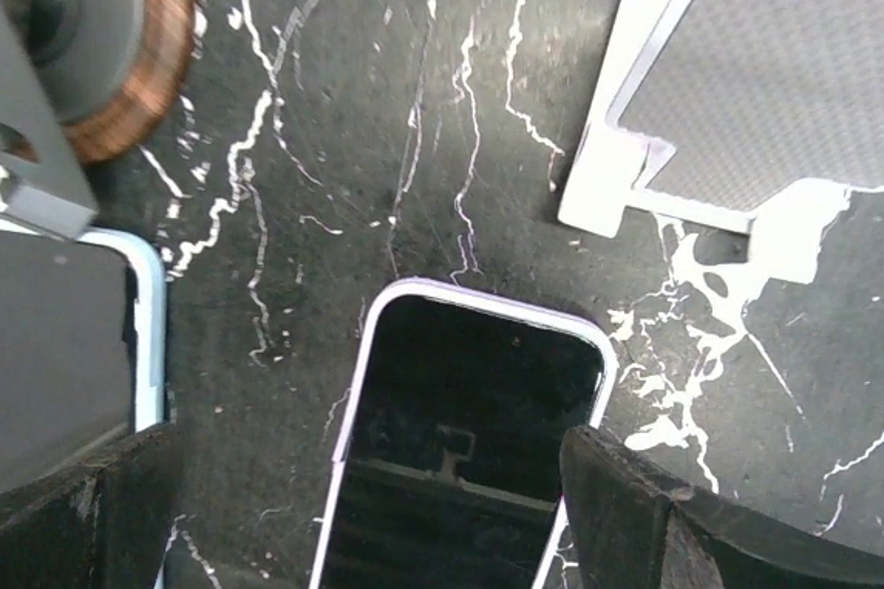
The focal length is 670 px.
What distance is the phone near 487,370 from the camera at (m)? Answer: I'd say 0.203 m.
Please say if the phone near 487,370 is on the left or right of the tool. Answer: I'd say right.
